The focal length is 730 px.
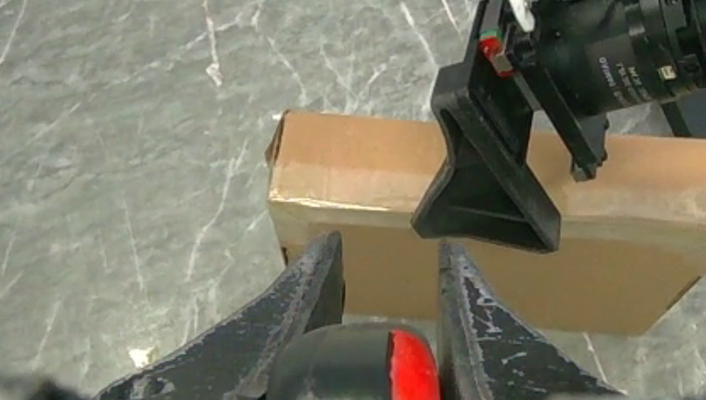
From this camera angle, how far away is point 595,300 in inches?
18.75

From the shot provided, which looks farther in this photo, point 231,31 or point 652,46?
point 231,31

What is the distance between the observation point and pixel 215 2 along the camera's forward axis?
0.703m

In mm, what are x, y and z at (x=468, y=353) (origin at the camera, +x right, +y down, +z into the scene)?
(14, 18, 87)

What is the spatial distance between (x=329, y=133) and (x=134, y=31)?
1.159ft

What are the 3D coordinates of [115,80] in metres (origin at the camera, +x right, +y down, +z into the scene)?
(-0.207, -0.106, 0.662)

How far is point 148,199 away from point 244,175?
0.078m

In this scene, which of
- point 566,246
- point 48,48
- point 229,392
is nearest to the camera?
point 229,392

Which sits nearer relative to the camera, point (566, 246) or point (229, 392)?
point (229, 392)

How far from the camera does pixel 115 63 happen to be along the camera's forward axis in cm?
67.2

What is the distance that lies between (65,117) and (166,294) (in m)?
0.192

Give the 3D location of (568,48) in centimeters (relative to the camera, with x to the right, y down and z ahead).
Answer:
(8.9, -6.2, 29.1)

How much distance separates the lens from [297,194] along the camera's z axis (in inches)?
15.57

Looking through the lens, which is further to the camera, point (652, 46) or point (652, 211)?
point (652, 211)

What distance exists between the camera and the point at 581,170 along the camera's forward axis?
1.060 ft

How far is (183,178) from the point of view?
0.615 m

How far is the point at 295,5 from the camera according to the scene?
70.0cm

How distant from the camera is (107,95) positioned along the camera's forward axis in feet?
2.152

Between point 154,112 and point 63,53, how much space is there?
112 millimetres

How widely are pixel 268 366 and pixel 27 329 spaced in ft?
1.738

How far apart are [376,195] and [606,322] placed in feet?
0.748

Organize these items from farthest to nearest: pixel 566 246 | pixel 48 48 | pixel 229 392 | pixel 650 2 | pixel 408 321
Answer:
pixel 48 48
pixel 566 246
pixel 650 2
pixel 408 321
pixel 229 392

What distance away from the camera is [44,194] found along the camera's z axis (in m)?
0.611
